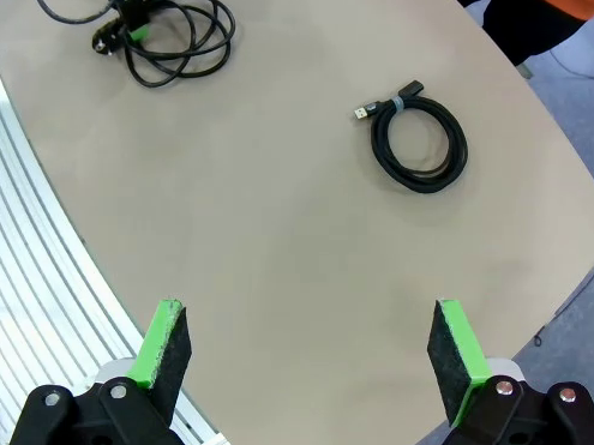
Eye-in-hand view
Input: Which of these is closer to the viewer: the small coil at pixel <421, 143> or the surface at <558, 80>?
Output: The small coil at pixel <421, 143>
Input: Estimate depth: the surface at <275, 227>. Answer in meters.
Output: 0.492 m
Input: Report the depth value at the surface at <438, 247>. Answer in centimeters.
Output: 50.2 cm
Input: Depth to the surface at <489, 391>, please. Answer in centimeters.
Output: 9.7 cm
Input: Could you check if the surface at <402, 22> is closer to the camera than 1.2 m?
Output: Yes
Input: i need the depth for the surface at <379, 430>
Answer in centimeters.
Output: 46.8 cm
